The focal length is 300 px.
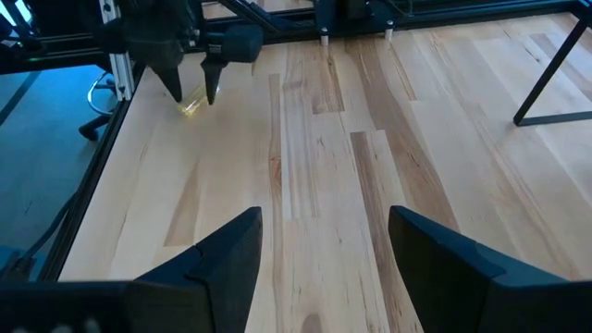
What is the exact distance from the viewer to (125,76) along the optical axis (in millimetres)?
451

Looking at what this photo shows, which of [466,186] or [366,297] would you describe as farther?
[466,186]

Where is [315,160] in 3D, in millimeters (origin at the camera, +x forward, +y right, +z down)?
(359, 16, -8)

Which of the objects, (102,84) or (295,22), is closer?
(295,22)

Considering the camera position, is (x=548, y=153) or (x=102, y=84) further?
(x=102, y=84)

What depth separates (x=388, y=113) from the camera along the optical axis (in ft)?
1.30

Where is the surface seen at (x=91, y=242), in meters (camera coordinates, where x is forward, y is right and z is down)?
(0.317, -0.225, 0.081)

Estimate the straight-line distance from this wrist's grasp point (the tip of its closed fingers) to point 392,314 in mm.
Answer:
194

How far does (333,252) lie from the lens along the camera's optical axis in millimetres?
291

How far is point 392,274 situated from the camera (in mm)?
275

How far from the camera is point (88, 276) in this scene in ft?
0.97

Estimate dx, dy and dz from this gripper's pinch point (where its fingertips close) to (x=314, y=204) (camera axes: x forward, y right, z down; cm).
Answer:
(21.5, 0.3, 2.2)

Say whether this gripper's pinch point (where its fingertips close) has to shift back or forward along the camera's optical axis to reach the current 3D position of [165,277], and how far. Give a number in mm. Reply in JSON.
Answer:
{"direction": "back", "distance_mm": 50}

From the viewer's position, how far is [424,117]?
38.6 cm

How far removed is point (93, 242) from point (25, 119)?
6.291ft

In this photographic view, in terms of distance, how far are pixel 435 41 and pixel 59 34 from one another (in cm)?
64.2

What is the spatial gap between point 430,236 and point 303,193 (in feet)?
0.84

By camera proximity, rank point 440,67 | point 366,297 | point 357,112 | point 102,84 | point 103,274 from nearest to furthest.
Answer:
1. point 366,297
2. point 103,274
3. point 357,112
4. point 440,67
5. point 102,84

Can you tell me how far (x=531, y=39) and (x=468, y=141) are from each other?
0.26 metres

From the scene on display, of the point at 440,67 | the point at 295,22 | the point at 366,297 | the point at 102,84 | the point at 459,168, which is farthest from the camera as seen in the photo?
the point at 102,84

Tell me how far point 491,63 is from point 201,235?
46.3 cm

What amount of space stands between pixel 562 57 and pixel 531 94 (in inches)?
1.92

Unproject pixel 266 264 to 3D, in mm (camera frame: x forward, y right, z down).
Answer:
(290, -34, 94)

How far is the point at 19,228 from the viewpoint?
1.24 m

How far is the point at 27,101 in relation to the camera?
1.76m

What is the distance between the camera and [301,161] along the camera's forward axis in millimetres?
360

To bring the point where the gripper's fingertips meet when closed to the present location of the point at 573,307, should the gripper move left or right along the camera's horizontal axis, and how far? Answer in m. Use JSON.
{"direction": "right", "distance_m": 0.028}
